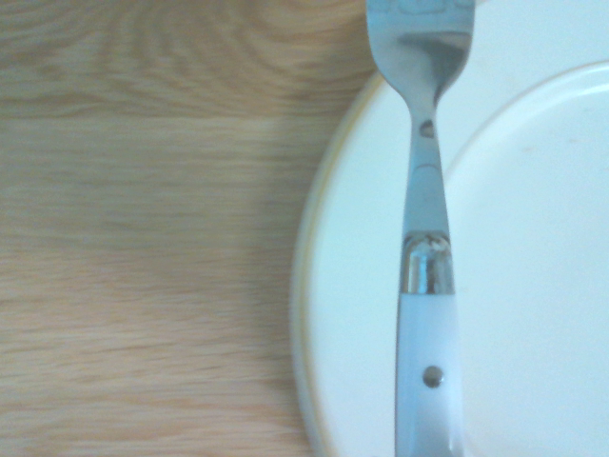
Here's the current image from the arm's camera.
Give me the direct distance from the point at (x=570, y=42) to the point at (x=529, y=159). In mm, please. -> Around 46 millimetres, point to point.
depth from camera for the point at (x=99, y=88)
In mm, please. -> 231 millimetres.
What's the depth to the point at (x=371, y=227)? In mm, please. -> Depth: 214 millimetres.
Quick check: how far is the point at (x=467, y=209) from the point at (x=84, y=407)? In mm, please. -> About 166 millimetres.
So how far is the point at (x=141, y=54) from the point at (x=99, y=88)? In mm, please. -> Close to 21 millimetres.
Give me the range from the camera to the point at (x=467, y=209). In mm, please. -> I'd say 229 millimetres.
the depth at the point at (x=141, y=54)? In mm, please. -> Looks like 234 millimetres.
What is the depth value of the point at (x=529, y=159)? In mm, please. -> About 231 millimetres.
